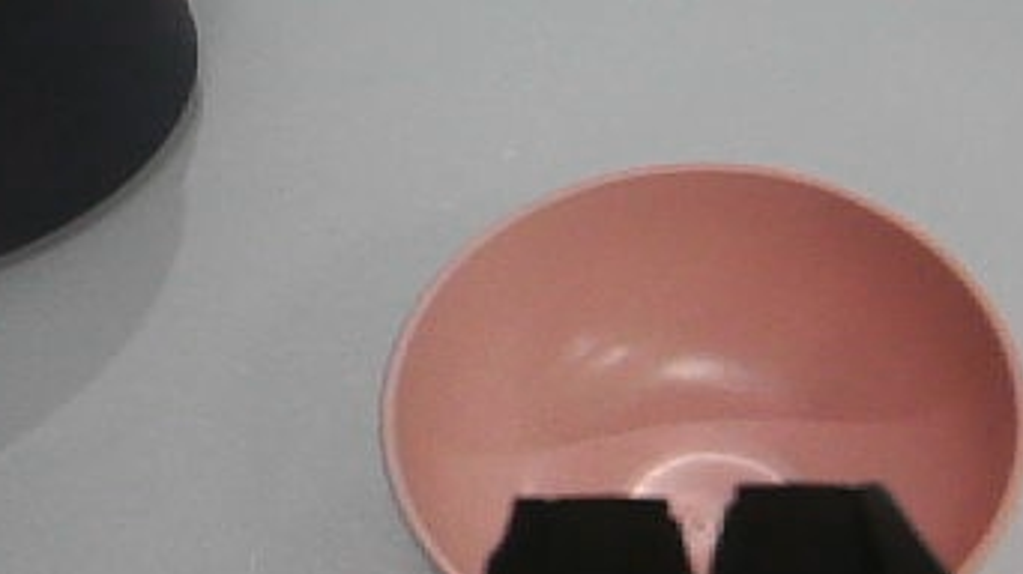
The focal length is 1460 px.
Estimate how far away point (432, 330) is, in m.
0.361
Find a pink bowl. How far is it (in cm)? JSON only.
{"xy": [671, 333], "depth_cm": 39.4}
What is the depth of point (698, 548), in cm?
35.0
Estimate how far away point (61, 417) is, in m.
0.389
